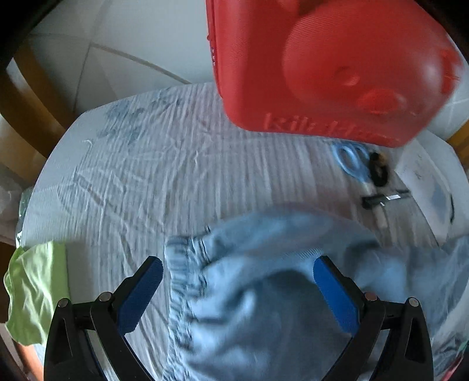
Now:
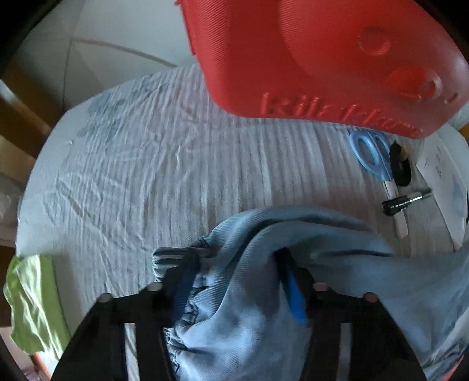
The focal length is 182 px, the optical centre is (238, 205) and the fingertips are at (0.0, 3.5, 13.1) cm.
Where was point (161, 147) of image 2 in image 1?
[181, 151]
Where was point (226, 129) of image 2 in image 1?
[235, 140]
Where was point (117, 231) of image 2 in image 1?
[139, 218]
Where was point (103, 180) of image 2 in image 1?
[126, 175]
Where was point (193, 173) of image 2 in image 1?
[209, 173]
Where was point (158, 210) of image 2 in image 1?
[178, 201]
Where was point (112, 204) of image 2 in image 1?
[135, 195]
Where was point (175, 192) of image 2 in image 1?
[194, 188]
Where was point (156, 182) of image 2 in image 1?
[177, 179]
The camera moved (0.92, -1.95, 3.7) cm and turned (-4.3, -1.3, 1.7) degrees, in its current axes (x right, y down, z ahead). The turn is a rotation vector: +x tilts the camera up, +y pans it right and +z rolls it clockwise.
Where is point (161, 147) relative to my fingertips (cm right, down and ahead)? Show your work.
In image 1: (181, 151)
Lens distortion: too large to triangulate
Depth ≈ 15.2 cm
Right of the camera ≈ -7.1 cm
Down from the camera ≈ -5.4 cm
Offset = (right, down, depth) - fingertips = (-7.1, -5.4, 15.2) - (0.0, 3.5, 13.1) = (-7.1, -8.9, 2.1) cm
Would the fingertips close on that exact spot? no
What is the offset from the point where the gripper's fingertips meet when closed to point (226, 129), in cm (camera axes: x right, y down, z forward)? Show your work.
In image 1: (235, 140)
Lens distortion: small
Without the rotation = (235, 140) rotated by (4.3, 1.3, -1.7) degrees = (237, 124)
Disparity in x = 237 - 226 = 11 px
Pixels from centre = 237 - 238 = -1 px
Depth = (focal length · move right - pixels from centre · move ahead) / disparity = (182 · 0.92 - (-1) · 3.7) / 11 = (167.44 - (-3.7)) / 11 = 171.14 / 11 = 15.6 cm
Right of the camera ≈ -1.1 cm
Down from the camera ≈ -6.9 cm
Offset = (right, down, depth) - fingertips = (-1.1, -6.9, 15.6) - (0.0, 3.5, 13.1) = (-1.1, -10.4, 2.5) cm
Would the fingertips close on that exact spot? no
